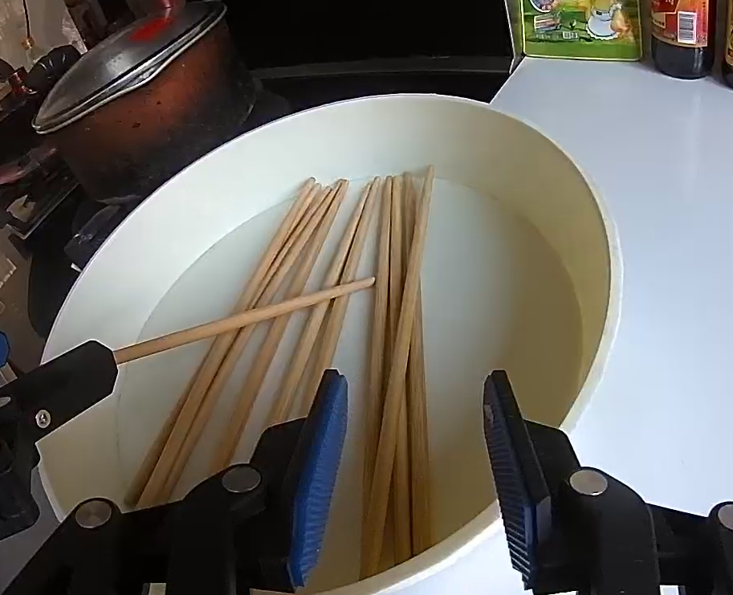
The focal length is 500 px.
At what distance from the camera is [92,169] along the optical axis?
342 millimetres

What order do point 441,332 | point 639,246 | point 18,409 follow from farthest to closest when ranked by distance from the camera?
point 639,246 → point 441,332 → point 18,409

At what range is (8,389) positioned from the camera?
0.364ft

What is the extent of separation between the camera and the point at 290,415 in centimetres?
22.8

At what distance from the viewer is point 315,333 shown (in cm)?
25.6

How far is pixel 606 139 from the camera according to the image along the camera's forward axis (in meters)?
0.331

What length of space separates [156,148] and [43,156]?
4.93 inches

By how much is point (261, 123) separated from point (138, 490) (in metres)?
0.303

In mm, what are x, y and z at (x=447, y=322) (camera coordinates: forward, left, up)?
(237, -39, -12)

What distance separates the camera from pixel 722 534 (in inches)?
2.25

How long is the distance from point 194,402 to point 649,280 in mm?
256

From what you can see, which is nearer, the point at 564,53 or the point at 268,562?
the point at 268,562

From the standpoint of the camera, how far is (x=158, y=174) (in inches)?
13.76

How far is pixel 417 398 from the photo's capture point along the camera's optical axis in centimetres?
21.2

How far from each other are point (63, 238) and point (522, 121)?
21.72 inches

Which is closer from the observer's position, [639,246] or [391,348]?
[391,348]

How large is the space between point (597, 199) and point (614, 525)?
147mm

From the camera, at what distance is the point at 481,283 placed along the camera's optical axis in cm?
24.5

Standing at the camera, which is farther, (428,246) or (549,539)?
(428,246)

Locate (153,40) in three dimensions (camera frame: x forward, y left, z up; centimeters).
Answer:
(30.3, 16.1, 18.4)

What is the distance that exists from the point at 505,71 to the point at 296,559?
482mm

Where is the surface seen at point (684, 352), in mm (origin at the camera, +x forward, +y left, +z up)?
(208, -156, -29)

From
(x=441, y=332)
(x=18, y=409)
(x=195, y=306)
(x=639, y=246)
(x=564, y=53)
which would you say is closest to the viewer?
(x=18, y=409)
